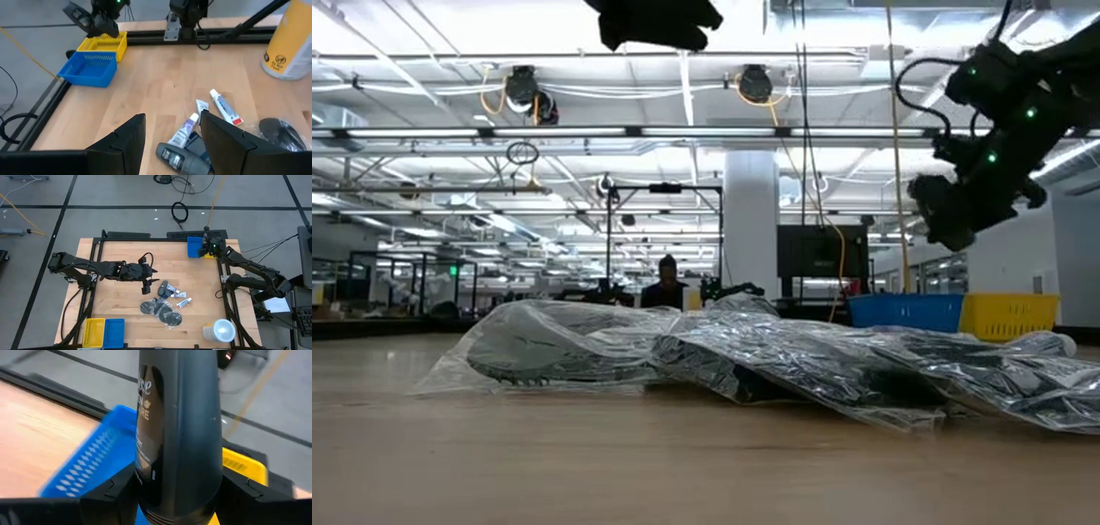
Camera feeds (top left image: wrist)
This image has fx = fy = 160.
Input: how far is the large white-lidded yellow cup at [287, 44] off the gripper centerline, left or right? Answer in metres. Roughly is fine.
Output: right by 0.28 metres
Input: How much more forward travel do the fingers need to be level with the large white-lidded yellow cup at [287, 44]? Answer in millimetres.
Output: about 270 millimetres
